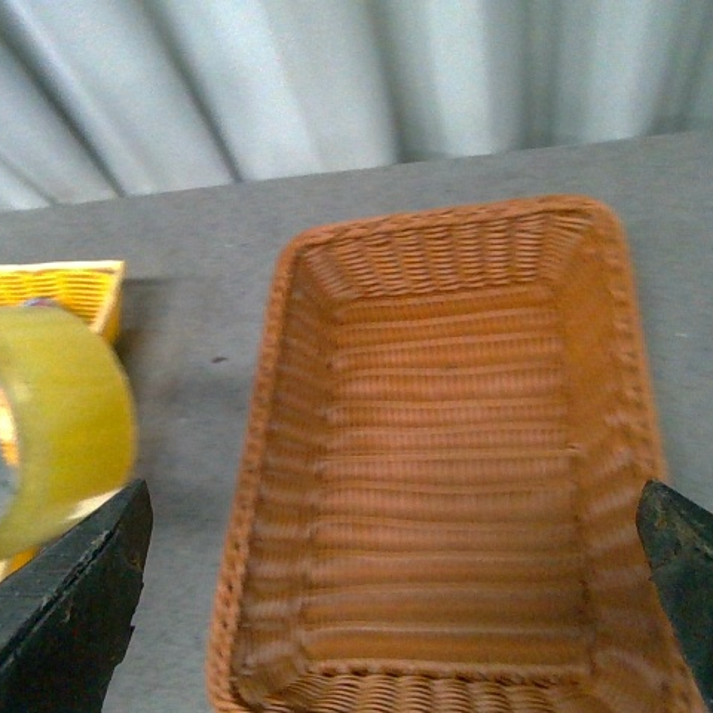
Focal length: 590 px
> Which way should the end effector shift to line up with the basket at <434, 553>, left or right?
For the basket at <434, 553>, it's right.
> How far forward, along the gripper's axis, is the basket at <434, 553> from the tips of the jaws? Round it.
7 inches along the approach axis.
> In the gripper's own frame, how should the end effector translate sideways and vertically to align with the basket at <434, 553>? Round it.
Move the gripper 2 inches to the right and 9 inches down.
